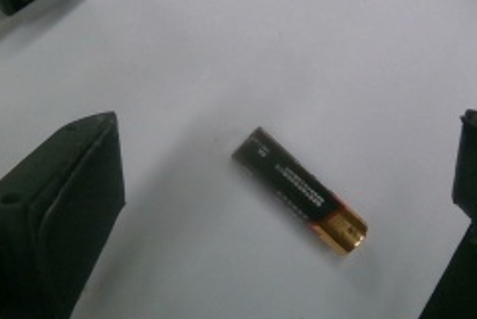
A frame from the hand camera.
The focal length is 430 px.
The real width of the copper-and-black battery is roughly 0.5 inches.
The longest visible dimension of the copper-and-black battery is 1.9 inches.
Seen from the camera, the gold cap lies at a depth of 5.4 inches.
